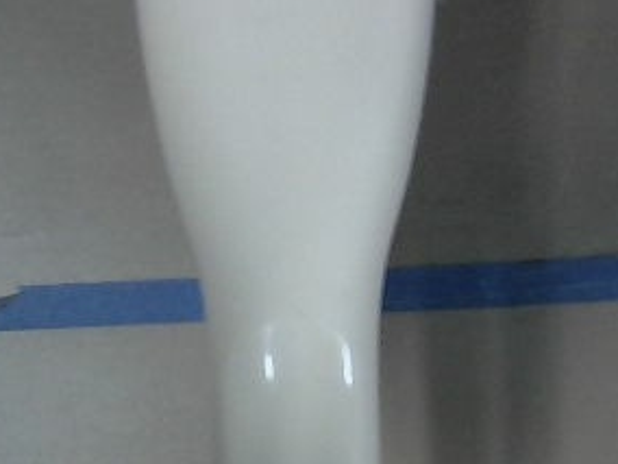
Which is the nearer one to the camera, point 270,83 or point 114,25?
point 270,83

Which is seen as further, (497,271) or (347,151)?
(497,271)

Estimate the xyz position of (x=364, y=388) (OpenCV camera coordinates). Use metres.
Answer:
(0.007, 0.021, 0.132)

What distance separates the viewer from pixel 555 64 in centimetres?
20.5

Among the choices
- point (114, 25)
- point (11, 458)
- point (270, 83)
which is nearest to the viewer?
point (270, 83)

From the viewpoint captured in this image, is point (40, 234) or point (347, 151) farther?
point (40, 234)

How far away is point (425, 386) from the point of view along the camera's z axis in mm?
220

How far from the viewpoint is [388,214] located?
5.26 inches

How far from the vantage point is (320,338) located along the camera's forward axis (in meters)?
0.13

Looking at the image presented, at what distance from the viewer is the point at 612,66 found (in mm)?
206

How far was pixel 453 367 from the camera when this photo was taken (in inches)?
8.65

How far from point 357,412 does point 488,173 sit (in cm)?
9.1

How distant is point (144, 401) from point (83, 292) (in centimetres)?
2.8

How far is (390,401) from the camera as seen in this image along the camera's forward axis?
0.724 ft

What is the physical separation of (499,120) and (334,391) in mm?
94

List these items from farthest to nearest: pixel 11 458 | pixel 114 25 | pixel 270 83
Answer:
pixel 11 458, pixel 114 25, pixel 270 83

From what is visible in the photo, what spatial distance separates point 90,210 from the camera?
204 mm

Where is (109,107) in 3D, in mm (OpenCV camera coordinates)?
(-39, -24, 199)

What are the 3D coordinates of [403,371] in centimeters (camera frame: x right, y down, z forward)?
(2.1, 3.0, 21.9)

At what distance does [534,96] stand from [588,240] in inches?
1.29

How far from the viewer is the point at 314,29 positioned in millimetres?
124

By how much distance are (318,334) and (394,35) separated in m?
0.04

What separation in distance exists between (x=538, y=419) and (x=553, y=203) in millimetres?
49
